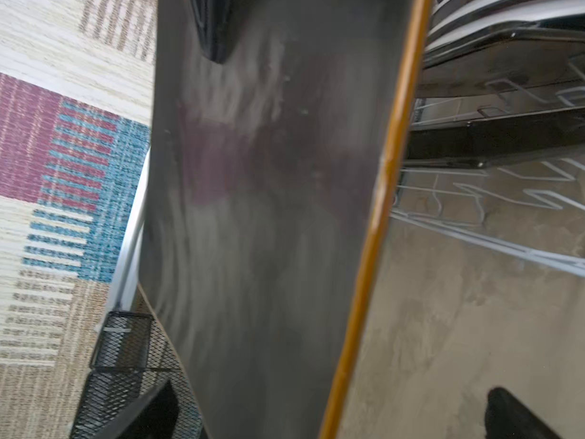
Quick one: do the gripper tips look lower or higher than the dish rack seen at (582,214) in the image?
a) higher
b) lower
b) lower
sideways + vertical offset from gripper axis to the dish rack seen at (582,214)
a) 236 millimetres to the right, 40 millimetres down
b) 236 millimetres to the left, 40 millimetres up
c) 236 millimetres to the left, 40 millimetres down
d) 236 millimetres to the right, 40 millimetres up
a) 236 millimetres to the right, 40 millimetres down
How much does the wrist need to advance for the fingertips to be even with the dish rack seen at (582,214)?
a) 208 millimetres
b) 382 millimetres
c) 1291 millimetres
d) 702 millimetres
a) 208 millimetres
